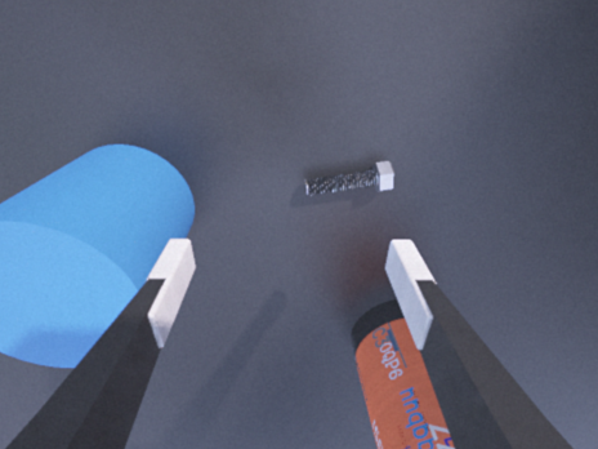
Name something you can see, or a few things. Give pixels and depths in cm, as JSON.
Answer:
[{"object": "cylinder", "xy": [68, 253], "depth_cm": 8.2}, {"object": "bolt", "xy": [373, 177], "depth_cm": 14.1}]

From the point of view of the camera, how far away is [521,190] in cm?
16.0

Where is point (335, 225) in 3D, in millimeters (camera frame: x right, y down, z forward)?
(19, 0, 163)

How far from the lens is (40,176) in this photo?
13.8 centimetres

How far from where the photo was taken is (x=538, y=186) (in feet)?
0.523

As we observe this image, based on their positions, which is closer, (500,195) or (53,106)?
(53,106)

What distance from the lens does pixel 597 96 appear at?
138mm

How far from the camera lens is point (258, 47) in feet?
0.389

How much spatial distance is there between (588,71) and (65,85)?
21.6 centimetres

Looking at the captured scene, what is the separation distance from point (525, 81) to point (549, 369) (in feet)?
0.715

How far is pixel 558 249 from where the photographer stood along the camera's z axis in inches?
7.14

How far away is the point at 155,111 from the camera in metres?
0.128

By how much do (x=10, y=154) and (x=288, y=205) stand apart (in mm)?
127

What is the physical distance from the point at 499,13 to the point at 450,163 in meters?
0.060

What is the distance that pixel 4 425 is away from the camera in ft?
0.774

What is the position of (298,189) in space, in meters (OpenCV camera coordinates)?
(-0.001, -0.017, 0.151)
